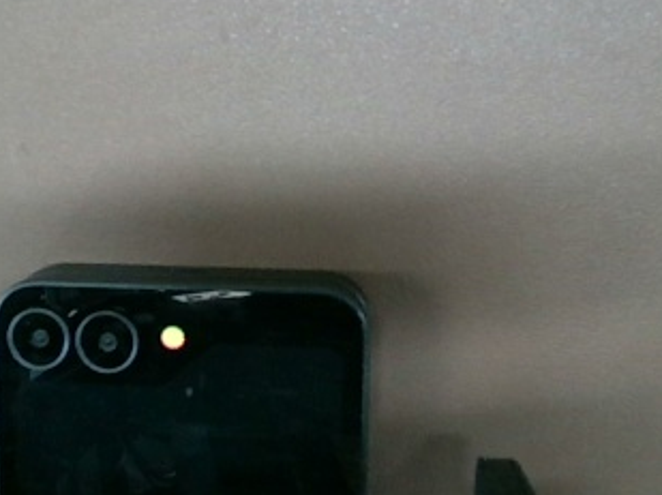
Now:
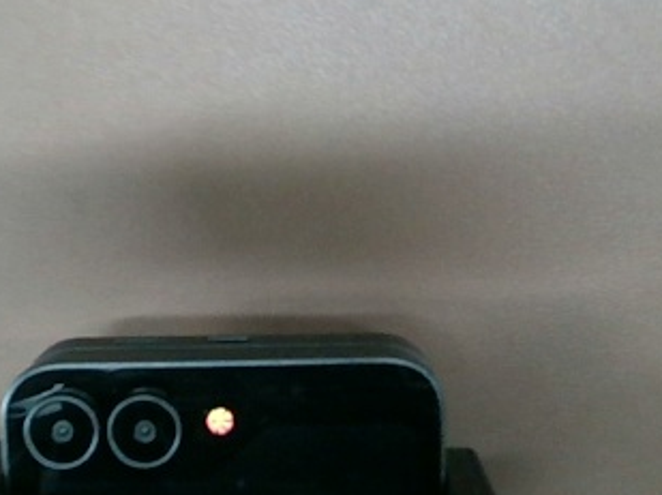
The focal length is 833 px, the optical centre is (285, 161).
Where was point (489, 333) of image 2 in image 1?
[452, 123]
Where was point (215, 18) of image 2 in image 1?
out of view
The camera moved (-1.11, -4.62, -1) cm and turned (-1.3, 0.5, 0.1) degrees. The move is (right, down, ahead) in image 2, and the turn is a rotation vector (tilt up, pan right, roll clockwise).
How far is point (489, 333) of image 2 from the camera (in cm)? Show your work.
Same point in image 1: (452, 123)
Lens distortion: small
Without the rotation = (452, 123) rotated by (1.3, -0.5, -0.1) degrees = (445, 104)
Shift in y = 104 - 333 = -229 px
Pixels from centre = 104 - 161 = -57 px
Depth = (focal length * move down - pixels from centre * move ahead) / shift = (833 * (-4.62) - (-57) * (-1)) / (-229) = (-3848.46 - 57) / (-229) = -3905.46 / (-229) = 17.1 cm
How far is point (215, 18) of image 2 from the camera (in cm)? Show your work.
Same point in image 1: out of view, so can't triangulate
Depth by eye ≈ 16.6 cm
